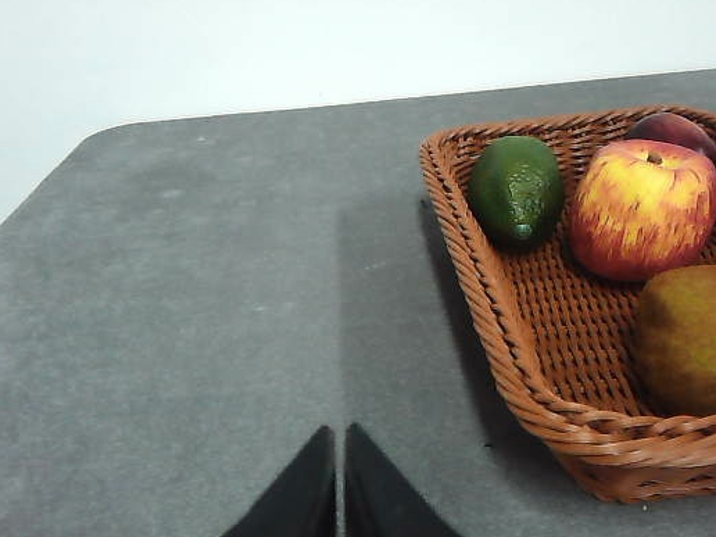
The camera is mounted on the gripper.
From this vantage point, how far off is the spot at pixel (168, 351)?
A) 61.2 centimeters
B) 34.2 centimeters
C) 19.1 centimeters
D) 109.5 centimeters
B

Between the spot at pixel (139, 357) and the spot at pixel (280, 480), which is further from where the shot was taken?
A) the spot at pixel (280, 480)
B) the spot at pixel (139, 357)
B

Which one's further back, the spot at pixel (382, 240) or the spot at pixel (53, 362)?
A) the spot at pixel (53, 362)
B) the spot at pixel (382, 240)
B

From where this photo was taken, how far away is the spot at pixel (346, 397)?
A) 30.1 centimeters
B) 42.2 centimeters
A

